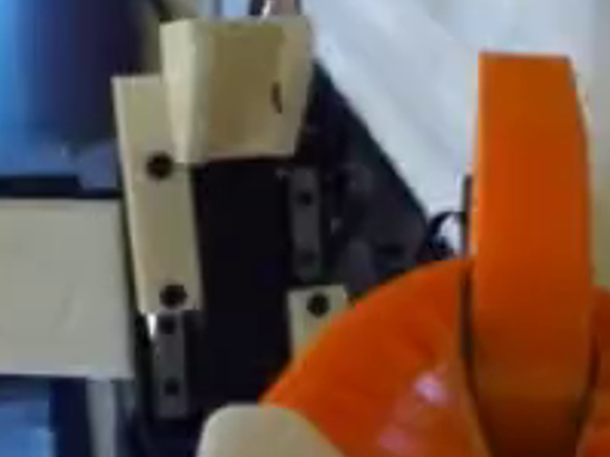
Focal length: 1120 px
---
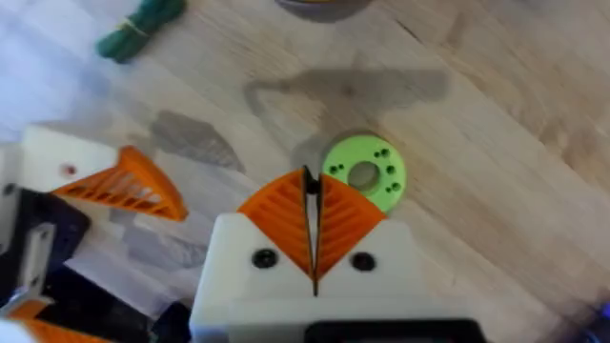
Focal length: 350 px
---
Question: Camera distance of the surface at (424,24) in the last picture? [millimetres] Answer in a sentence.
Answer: It's 355 millimetres away.

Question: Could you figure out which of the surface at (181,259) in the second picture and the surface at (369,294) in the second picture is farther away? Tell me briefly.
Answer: Looks like the surface at (181,259) in the second picture.

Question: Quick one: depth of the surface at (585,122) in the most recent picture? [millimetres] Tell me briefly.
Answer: About 379 millimetres from the camera.

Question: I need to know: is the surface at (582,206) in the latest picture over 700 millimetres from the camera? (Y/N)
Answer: N

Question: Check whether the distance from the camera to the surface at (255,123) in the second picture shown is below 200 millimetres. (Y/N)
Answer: N

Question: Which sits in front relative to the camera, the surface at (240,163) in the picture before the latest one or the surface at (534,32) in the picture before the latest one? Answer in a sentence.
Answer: It's the surface at (240,163) in the picture before the latest one.

